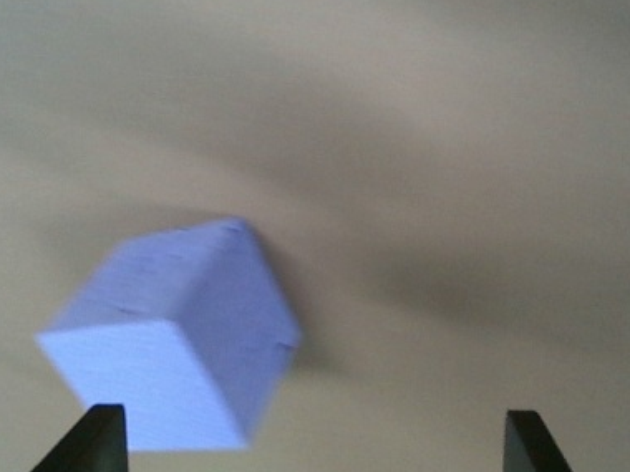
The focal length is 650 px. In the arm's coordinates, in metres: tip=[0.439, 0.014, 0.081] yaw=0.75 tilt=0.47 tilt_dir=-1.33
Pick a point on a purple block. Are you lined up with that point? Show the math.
Purple block: at (179, 333)
Spot straight below the gripper: (385, 252)
Error right in the picture ≈ -0.055 m
Error up in the picture ≈ -0.001 m
Picture right, in the arm's axes = (cos(yaw), sin(yaw)) = (cos(0.75), sin(0.75)) = (0.732, 0.682)
Picture up, in the arm's axes = (-sin(yaw), cos(yaw)) = (-0.682, 0.732)
Move = error right × picture right + error up × picture up = -0.055 × (0.732, 0.682) + (-0.001) × (-0.682, 0.732) = (-0.040, -0.038) m
Goal = tip + move = (0.439, 0.014) + (-0.040, -0.038) = (0.399, -0.024) m
Length of the move = √((-0.040)² + (-0.038)²) = 0.055 m
Lined up (within 0.02 m)? 0.055 ≥ 0.02, so no
